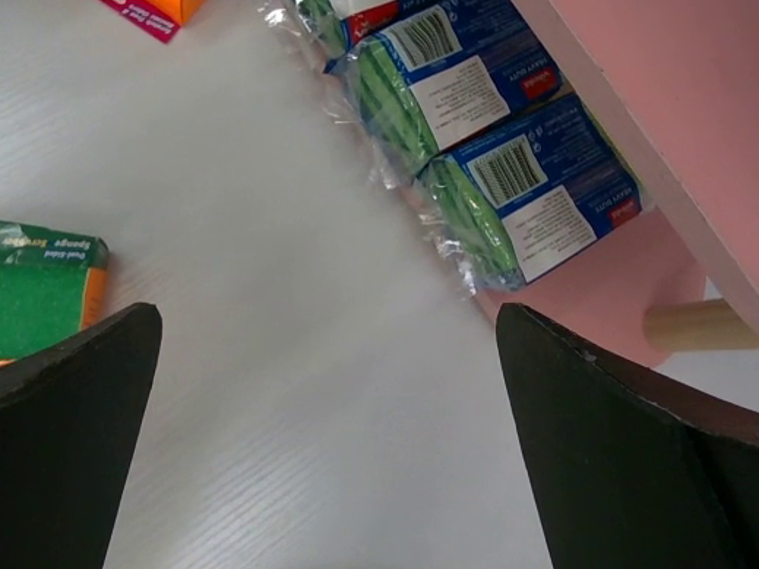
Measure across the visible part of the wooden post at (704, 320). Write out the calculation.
True size: about 2.8 cm
Edge pixels: (704, 302), (706, 350)
Size in the image = sqrt((706 - 704)^2 + (350 - 302)^2) = 48 px
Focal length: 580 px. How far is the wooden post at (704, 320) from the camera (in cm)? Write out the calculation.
Depth = focal length * true size / size in the image = 580 * 2.8 / 48 = 33.8 cm
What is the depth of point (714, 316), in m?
0.32
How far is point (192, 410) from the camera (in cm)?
32.1
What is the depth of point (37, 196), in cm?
32.4
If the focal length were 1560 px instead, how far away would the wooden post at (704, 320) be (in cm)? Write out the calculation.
Depth = focal length * true size / size in the image = 1560 * 2.8 / 48 = 91.0 cm
